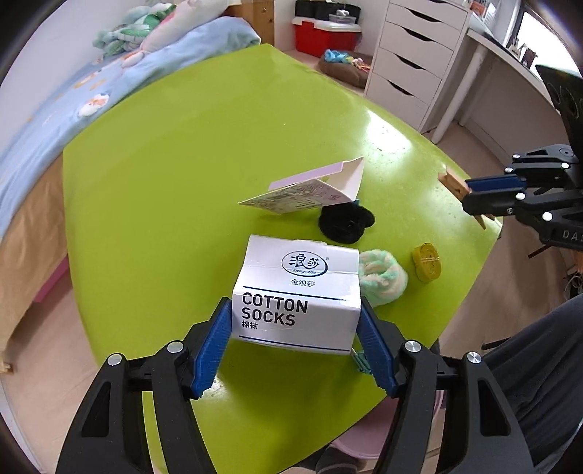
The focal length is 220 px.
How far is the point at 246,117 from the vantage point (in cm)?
22.7

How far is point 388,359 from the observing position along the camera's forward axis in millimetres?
68

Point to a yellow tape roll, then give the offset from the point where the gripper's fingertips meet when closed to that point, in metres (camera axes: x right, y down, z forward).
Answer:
(426,262), offset (0.099, -0.023, 0.016)

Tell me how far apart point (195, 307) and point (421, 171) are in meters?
0.249

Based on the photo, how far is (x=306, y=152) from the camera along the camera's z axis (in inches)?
8.03

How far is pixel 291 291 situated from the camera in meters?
0.109

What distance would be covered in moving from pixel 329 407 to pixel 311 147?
0.728 ft

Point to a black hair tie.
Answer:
(346, 220)

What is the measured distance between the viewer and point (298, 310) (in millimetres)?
106

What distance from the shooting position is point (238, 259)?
0.157 m

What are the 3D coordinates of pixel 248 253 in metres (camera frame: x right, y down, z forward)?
(-0.026, 0.003, 0.125)

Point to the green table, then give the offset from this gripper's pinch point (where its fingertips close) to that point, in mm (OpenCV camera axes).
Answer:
(182, 163), offset (-113, -119, 64)

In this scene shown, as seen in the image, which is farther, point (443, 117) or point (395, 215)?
point (443, 117)

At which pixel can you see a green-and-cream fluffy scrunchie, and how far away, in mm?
(380, 277), 117 mm

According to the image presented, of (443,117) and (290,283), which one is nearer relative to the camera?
(290,283)

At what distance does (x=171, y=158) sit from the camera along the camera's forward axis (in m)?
0.198

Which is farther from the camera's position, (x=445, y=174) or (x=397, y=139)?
(x=397, y=139)

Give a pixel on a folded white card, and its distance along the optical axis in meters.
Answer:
(309, 189), 0.114 meters

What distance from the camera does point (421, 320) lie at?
0.142 metres

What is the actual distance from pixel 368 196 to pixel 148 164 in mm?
230

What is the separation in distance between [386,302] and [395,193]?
4.14 inches

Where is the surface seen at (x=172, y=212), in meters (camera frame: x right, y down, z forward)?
(-0.105, -0.030, 0.172)
